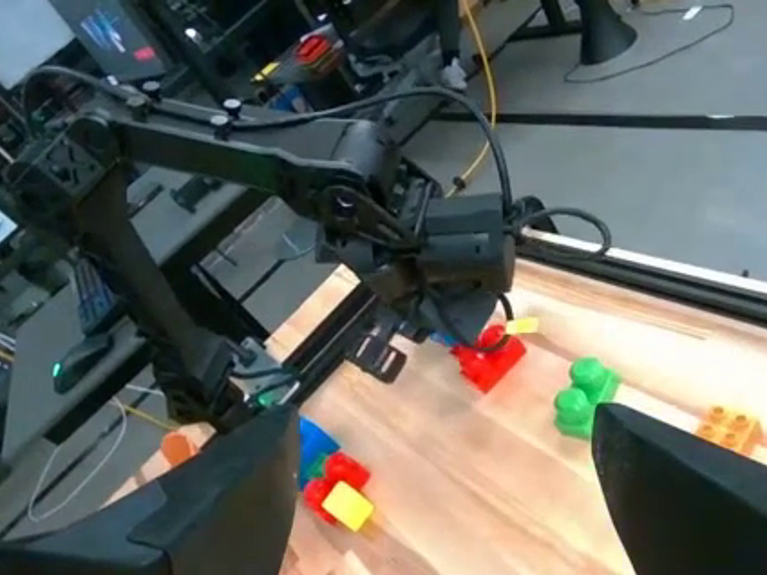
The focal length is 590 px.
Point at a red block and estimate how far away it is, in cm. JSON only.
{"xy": [485, 367], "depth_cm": 58.0}
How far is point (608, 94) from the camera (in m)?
2.614
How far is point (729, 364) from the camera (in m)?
0.468
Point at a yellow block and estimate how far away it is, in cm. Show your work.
Pixel: (344, 503)
Edges: (330, 492), (366, 519)
Size in the image = √((366 − 330)² + (519 − 492)²) = 45 px
True size ≈ 4.3 cm
Depth = focal length × true size ÷ size in the image = 590 × 4.3 ÷ 45 = 56.4 cm
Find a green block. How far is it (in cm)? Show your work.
Pixel: (574, 407)
Edges: (575, 389), (575, 436)
Size in the image = 436 − 389 = 47 px
True size ≈ 4.0 cm
Depth = focal length × true size ÷ size in the image = 590 × 4.0 ÷ 47 = 50.2 cm
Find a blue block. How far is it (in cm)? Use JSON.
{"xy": [317, 443], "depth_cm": 61.7}
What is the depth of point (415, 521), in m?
0.532
